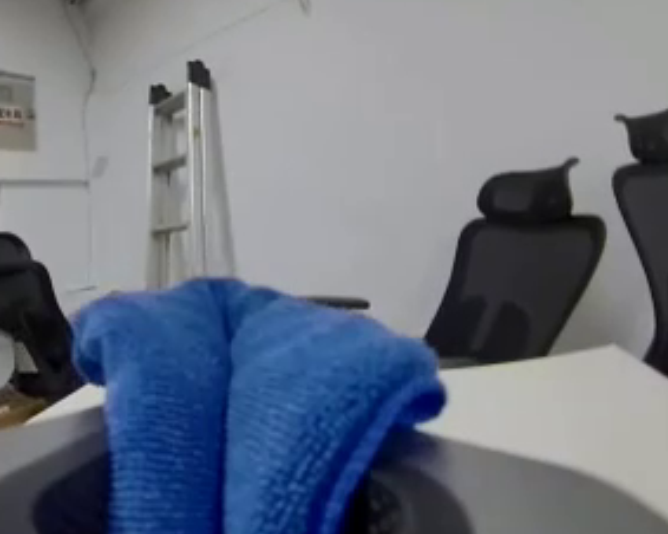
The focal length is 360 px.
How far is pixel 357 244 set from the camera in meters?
1.741

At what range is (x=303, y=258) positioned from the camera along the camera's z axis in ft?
6.056

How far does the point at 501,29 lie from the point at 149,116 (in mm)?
1953

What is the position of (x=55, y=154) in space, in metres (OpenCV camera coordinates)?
(-1.961, -0.774, 1.916)

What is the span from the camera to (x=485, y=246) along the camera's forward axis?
116.3cm

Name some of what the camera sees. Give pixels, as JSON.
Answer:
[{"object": "cloth", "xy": [239, 433]}]

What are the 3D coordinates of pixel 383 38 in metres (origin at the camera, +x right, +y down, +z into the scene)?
(0.287, -1.065, 1.518)

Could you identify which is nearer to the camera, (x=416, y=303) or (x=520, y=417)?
(x=520, y=417)

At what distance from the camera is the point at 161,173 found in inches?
74.75

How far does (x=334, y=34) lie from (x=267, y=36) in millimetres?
389

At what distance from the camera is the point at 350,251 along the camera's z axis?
5.765ft

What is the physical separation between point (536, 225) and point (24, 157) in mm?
2779

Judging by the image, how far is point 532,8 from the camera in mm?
1292

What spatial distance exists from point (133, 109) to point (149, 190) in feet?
2.383

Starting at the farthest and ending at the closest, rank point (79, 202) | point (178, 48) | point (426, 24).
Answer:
point (79, 202), point (178, 48), point (426, 24)

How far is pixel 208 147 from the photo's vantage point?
1803 millimetres

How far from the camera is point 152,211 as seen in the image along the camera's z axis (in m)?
1.833

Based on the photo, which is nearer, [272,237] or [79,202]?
[272,237]
